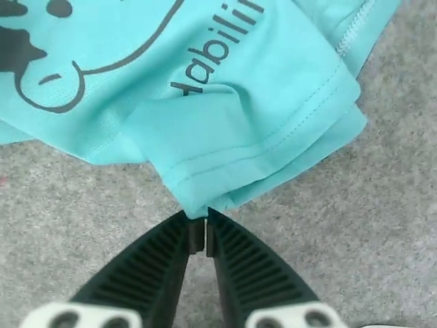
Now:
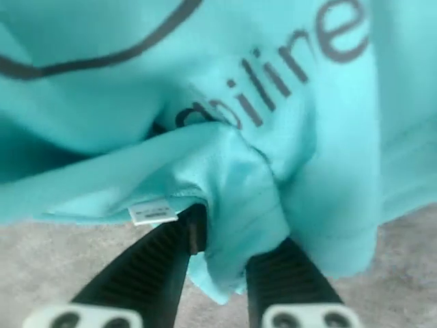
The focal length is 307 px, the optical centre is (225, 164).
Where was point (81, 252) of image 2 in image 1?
[15, 242]
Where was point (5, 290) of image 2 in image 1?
out of view
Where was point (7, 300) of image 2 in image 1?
out of view
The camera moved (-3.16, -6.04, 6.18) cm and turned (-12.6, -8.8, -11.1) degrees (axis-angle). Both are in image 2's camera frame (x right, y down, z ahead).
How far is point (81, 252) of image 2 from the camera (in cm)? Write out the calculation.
In image 1: (15, 242)
Lens distortion: small
With the camera's turn undone = (15, 242) rotated by (12.6, 8.8, 11.1) degrees = (77, 137)
Shift in y = 137 - 252 = -115 px
Pixels from centre = 137 - 164 = -27 px
Depth = (focal length * move down - pixels from centre * move ahead) / shift = (307 * (-6.04) - (-27) * 6.18) / (-115) = (-1854.28 - (-166.86)) / (-115) = -1687.42 / (-115) = 14.7 cm
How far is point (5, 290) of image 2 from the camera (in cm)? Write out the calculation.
In image 1: out of view, so can't triangulate
Estimated depth ~ 17.3 cm
